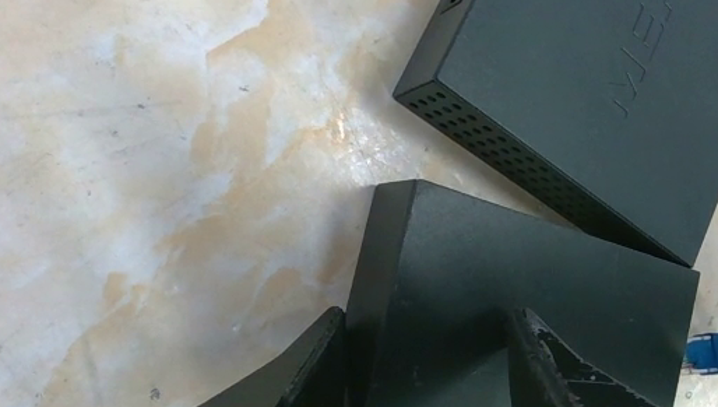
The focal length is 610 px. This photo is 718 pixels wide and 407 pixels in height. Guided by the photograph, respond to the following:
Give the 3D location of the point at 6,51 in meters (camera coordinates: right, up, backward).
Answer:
(-0.071, 0.031, -0.134)

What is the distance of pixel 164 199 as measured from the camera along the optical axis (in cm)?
14.3

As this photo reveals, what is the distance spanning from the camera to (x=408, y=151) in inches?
6.49

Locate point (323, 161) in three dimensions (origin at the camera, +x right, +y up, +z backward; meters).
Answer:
(-0.009, 0.010, -0.157)

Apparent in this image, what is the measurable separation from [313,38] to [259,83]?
0.061 feet

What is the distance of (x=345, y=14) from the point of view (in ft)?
0.524

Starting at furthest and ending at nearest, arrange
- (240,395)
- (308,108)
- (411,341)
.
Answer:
1. (308,108)
2. (411,341)
3. (240,395)

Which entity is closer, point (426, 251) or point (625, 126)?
point (426, 251)

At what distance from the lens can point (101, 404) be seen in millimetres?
138

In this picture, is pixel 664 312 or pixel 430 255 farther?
pixel 664 312

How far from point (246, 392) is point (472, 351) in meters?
0.064

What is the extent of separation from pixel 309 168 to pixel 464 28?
0.167ft

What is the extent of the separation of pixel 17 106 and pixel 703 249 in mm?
210

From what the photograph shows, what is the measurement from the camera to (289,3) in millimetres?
155

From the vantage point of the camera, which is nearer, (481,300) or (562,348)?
(562,348)

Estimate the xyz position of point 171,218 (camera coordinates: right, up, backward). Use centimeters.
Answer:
(-4.2, -0.4, -14.4)

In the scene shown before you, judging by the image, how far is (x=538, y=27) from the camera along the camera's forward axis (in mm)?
150

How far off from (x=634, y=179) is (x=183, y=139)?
4.61 inches

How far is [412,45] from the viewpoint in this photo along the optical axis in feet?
0.545

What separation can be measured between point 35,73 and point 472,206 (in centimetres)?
9.8

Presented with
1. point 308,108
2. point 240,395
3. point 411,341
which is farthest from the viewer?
point 308,108

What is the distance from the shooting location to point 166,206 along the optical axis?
14.4 centimetres

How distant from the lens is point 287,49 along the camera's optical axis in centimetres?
15.4
